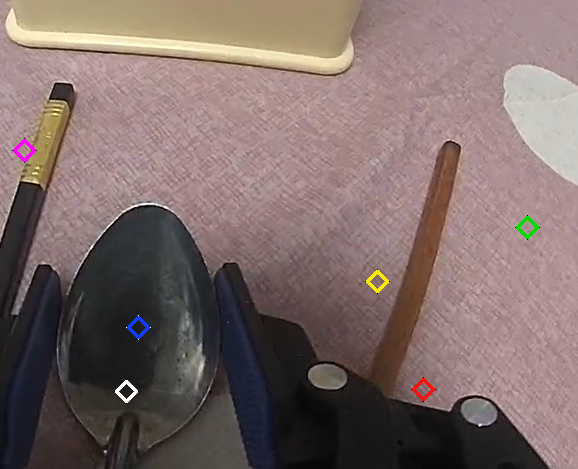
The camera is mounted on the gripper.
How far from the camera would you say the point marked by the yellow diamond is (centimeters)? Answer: 14.8
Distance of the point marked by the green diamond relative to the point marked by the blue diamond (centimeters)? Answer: 13.6
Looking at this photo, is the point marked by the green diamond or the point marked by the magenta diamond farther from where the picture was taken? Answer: point marked by the green diamond
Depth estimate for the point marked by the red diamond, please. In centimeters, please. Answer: 13.5
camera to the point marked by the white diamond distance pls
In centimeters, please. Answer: 10.4
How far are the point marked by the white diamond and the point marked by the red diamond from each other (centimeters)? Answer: 7.7
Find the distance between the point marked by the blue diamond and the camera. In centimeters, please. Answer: 10.5
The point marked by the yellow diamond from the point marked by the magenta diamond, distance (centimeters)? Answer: 11.2
